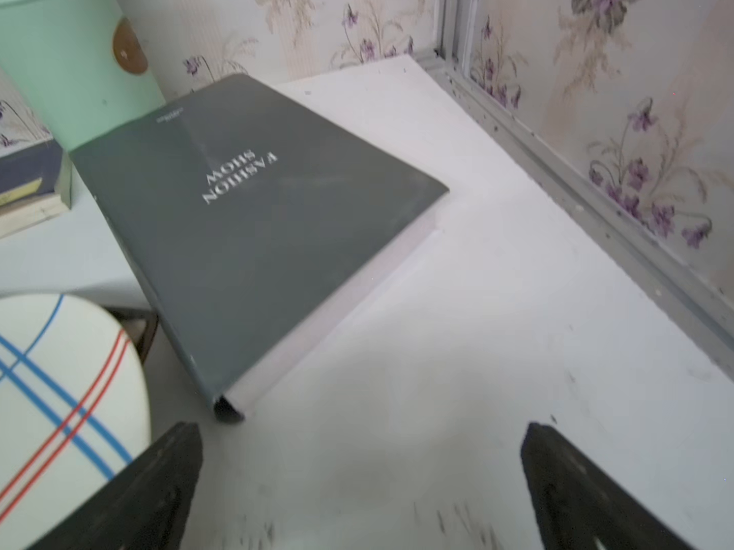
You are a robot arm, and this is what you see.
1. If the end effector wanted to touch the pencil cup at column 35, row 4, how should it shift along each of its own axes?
left by 23.3 centimetres, then up by 12.4 centimetres, then forward by 22.7 centimetres
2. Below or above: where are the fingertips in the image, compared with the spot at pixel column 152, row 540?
above
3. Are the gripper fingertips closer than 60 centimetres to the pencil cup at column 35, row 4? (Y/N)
Y
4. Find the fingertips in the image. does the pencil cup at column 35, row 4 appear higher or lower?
higher
